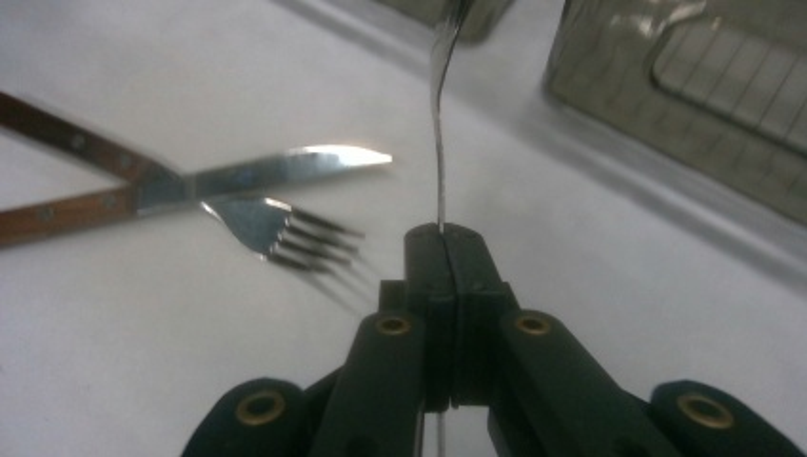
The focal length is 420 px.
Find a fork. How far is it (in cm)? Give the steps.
Location: (292, 238)
Endpoints: (266, 260), (287, 205)
Apparent size = √((287 - 266)² + (260 - 205)²) = 59 px
Physical size ≈ 2.4 cm
Distance = focal length · physical size / apparent size = 420 · 2.4 / 59 = 17.1 cm
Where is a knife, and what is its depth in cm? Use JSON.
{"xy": [160, 191], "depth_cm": 17.0}
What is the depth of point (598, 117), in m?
0.165
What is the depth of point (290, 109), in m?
0.186
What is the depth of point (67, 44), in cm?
21.1
